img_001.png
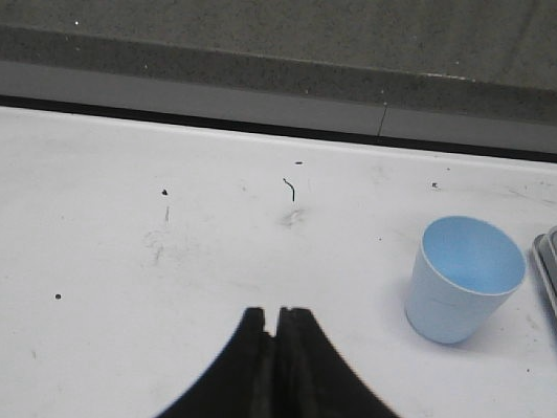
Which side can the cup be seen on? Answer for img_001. Right
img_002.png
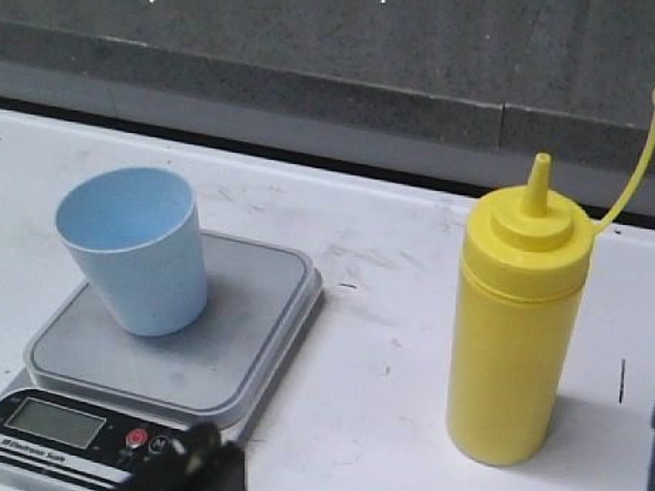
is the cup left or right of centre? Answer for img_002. Left
